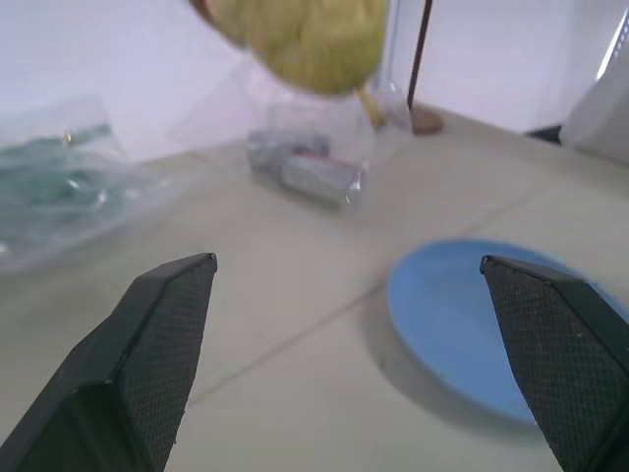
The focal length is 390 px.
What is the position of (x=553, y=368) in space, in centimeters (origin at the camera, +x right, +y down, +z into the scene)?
(4.5, 2.5, 7.2)

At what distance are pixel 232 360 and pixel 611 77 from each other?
812 millimetres

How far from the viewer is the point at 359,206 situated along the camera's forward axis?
0.489 metres

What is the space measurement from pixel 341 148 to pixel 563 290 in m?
0.516

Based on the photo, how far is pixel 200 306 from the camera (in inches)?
3.51

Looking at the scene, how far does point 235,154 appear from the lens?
60.0cm

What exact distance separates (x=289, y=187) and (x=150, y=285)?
1.501 feet

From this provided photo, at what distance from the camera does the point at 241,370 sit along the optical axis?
283 mm

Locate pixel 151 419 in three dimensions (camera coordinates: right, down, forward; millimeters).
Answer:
(-27, 31, 64)

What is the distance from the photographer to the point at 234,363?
0.944 ft

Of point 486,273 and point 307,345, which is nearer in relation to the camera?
point 486,273

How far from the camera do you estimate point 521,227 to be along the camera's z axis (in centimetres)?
45.9

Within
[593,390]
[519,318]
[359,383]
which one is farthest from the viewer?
[359,383]

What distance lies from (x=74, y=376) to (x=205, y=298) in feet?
0.126

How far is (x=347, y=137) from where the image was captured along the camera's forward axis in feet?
1.931

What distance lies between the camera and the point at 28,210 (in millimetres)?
402

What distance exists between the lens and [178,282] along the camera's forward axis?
0.077 metres

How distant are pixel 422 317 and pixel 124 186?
14.96 inches

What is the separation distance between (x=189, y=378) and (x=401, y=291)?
0.276 m

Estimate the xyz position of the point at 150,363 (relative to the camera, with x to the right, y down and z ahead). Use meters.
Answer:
(-0.028, 0.021, 0.064)

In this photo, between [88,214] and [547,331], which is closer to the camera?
[547,331]

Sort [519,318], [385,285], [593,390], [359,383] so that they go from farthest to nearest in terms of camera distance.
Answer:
[385,285] > [359,383] > [519,318] > [593,390]

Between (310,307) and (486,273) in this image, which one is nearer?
(486,273)
